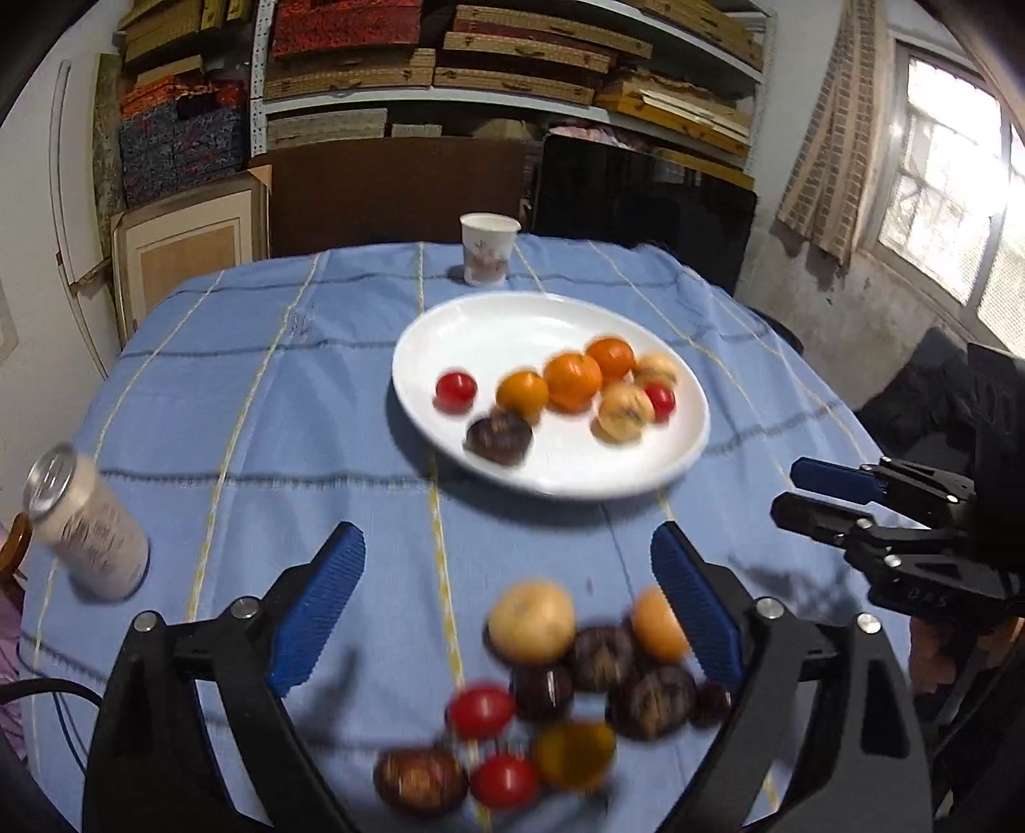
Along the camera axes (x right, y down, z forward), how far is the paper cup from the camera in each direction? Give signed values in cm. -2.1, -21.8, 42.3
